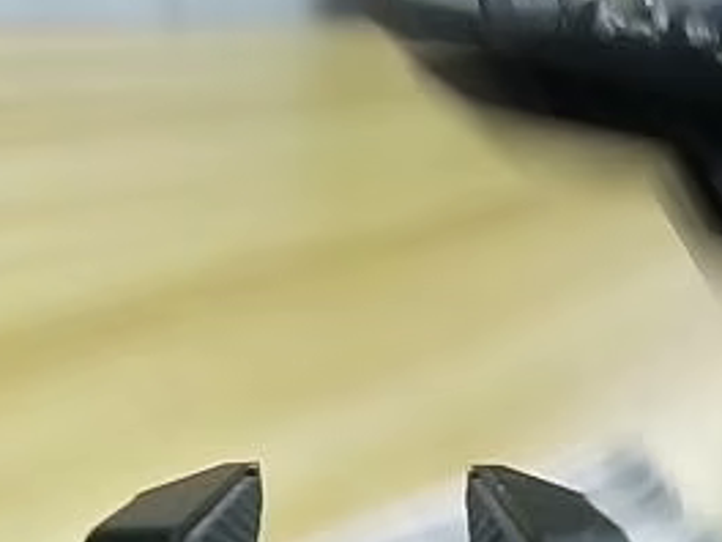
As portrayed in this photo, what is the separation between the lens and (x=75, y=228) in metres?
0.46

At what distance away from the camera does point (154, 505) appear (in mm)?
84

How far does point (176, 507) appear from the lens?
8.1cm

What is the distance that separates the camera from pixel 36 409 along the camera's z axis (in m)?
0.30

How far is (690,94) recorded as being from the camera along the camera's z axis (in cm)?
17.3

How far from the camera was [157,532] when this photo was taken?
0.07 metres
